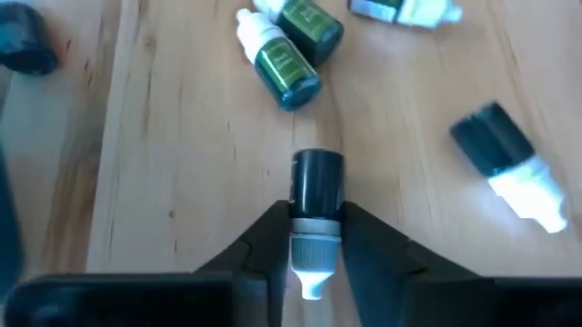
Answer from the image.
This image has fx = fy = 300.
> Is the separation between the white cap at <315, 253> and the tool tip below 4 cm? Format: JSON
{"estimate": true}
